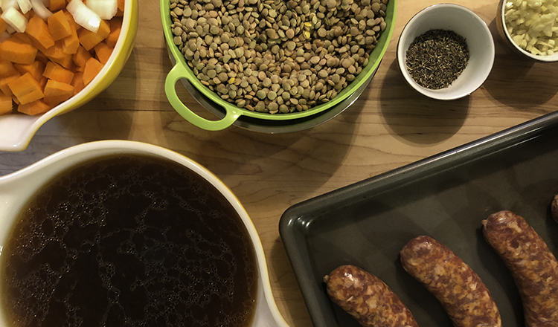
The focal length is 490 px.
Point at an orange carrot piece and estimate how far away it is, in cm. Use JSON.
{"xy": [26, 88], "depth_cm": 33.5}
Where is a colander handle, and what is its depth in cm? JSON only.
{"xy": [188, 112], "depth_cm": 32.9}
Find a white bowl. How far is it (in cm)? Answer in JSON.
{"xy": [460, 27], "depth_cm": 38.0}
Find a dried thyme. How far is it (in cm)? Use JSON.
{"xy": [437, 58], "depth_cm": 38.3}
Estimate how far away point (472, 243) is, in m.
0.39
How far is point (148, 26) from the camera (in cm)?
38.5
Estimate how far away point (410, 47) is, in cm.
38.2
